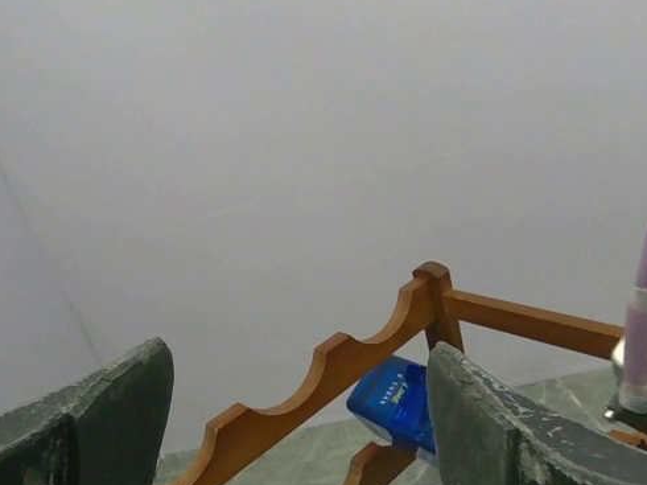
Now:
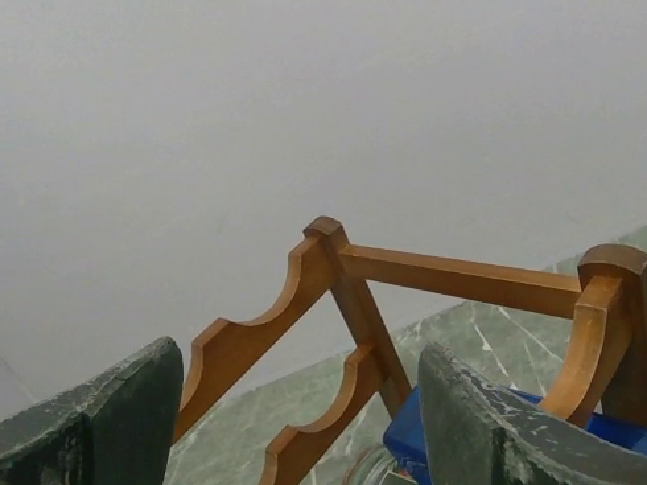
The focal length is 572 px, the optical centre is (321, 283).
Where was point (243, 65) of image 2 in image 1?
[374, 126]
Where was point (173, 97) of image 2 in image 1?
[305, 143]
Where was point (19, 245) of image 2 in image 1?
[139, 249]
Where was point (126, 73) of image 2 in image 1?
[269, 116]
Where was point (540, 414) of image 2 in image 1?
on the gripper
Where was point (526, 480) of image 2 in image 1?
on the gripper
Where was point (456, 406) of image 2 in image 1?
on the gripper
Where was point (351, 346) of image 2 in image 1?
hidden
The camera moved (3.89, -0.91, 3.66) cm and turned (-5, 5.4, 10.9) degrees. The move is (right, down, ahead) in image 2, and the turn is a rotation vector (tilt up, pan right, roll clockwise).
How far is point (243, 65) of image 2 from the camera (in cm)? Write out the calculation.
In image 1: (374, 126)
Lens distortion: small
With the camera's turn undone = (374, 126) rotated by (5, -5.4, -10.9) degrees = (285, 69)
Parallax in x = 285 − 243 = 42 px
Pixels from centre = 285 − 321 = -36 px
Depth = (focal length × move right − pixels from centre × move ahead) / parallax = (572 × 3.89 − (-36) × 3.66) / 42 = (2225.08 − (-131.76)) / 42 = 2356.84 / 42 = 56.1 cm
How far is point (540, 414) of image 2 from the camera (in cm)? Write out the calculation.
In image 1: it moves with the camera, so can't triangulate
Depth ≈ 9.6 cm
